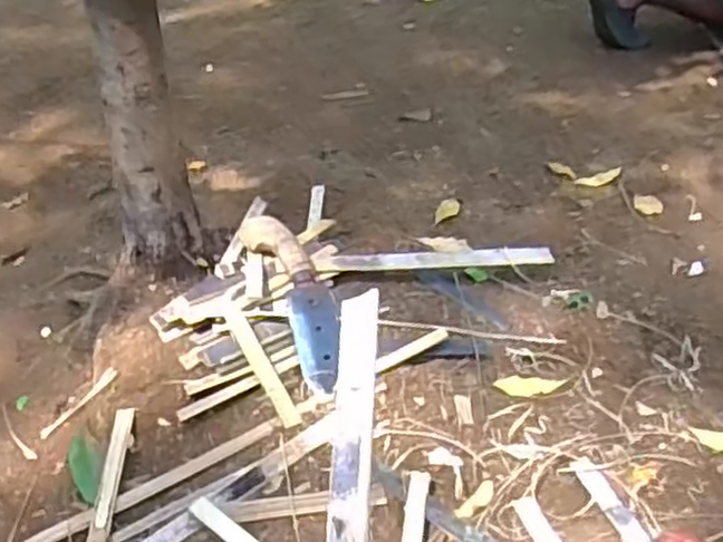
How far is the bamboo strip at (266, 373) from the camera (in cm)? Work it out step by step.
Opposite edges: (226, 305), (296, 426)
Real size ≈ 20.1 cm
Size in the image = √((296 - 226)² + (426 - 305)²) = 140 px
Focal length ≈ 810 px
Depth = focal length · real size / size in the image = 810 · 20.1 / 140 = 116.3 cm
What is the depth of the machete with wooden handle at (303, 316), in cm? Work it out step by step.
Opposite edges: (251, 217), (333, 392)
Real size ≈ 29.9 cm
Size in the image = √((333 - 251)² + (392 - 217)²) = 193 px
Depth = focal length · real size / size in the image = 810 · 29.9 / 193 = 125.5 cm
